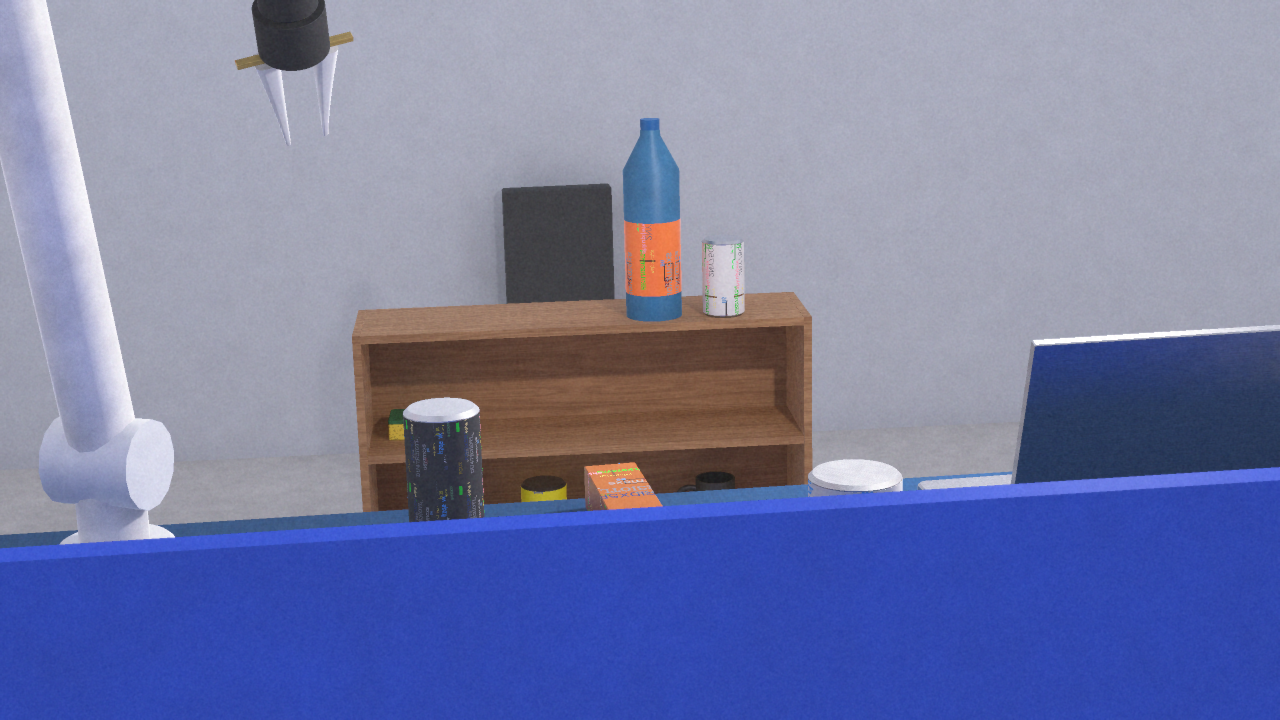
| deeper of the spot at 707,60 and the can at 443,460 | The spot at 707,60. |
| depth of the spot at 1029,433 | 1.5 metres. |
| distance from the spot at 707,60 to the can at 443,460 | 3.4 metres. |
| straight-line distance the spot at 880,649 to the spot at 667,5 | 4.0 metres. |
| closest to lens, the spot at 880,649 or the spot at 435,471 | The spot at 880,649. |
| range to the spot at 73,519 | 4.6 metres. |
| sensor-to-spot at 667,5 distance | 4.9 metres. |
| depth at the spot at 117,676 | 0.9 metres. |
